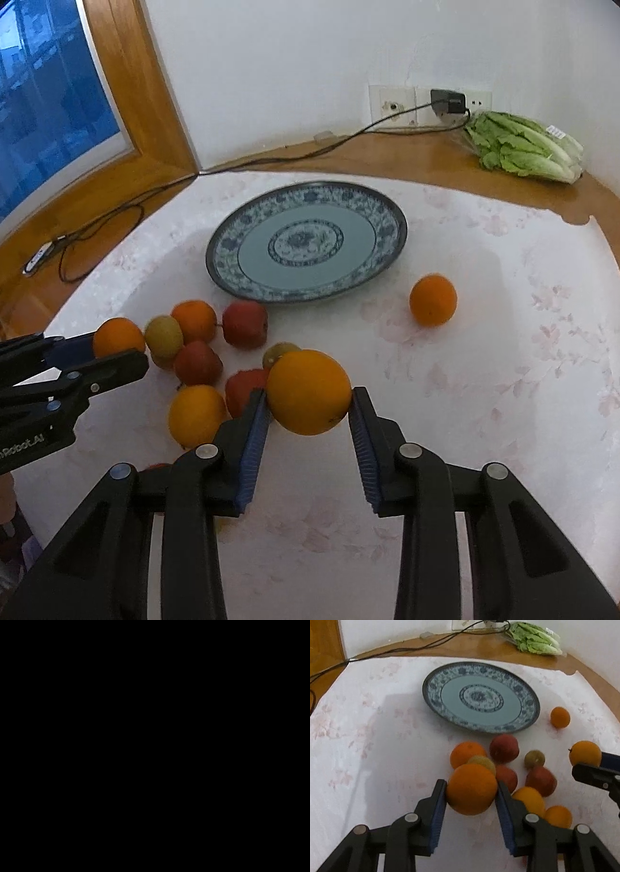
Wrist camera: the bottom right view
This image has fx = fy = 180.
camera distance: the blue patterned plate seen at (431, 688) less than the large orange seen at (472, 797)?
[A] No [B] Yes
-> A
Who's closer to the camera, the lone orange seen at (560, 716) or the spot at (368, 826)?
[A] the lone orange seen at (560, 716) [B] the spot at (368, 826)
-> B
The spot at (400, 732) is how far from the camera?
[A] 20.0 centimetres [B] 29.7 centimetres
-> A
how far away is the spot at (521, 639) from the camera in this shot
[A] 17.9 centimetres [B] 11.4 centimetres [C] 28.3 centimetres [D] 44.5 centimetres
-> D
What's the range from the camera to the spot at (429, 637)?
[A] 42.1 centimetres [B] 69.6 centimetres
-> A
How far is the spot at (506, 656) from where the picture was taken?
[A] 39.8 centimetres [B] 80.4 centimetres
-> A
